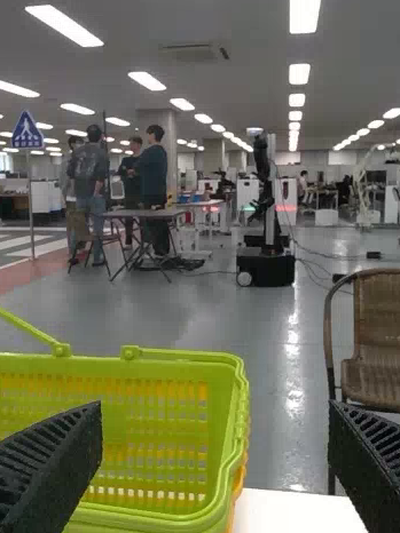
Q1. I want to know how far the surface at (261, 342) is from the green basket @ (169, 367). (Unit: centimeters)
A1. 262

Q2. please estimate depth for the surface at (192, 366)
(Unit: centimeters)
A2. 51

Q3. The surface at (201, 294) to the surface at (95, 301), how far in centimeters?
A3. 98

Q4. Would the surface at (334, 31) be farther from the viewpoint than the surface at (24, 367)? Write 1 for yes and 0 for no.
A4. 1

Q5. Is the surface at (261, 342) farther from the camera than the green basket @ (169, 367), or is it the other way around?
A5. surface at (261, 342)

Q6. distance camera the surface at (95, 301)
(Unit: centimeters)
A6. 418

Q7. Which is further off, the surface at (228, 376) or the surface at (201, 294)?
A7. surface at (201, 294)

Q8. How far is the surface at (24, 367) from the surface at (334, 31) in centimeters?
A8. 521

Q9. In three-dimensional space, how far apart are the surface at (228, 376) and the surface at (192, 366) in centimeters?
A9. 4

